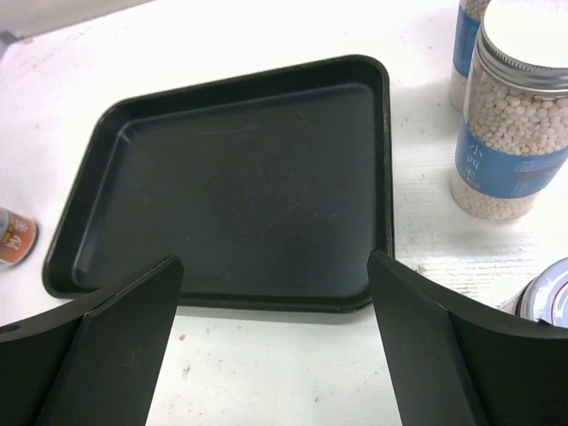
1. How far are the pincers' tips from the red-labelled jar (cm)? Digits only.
37.6
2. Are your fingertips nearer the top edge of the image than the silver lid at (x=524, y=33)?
No.
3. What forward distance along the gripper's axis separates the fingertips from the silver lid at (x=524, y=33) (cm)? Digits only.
6.4
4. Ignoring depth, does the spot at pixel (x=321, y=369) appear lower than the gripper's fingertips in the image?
Yes.
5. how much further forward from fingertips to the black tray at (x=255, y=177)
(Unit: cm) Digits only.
16.5
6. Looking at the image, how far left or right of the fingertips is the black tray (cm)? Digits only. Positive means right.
-2.3
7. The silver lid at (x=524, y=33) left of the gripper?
No.
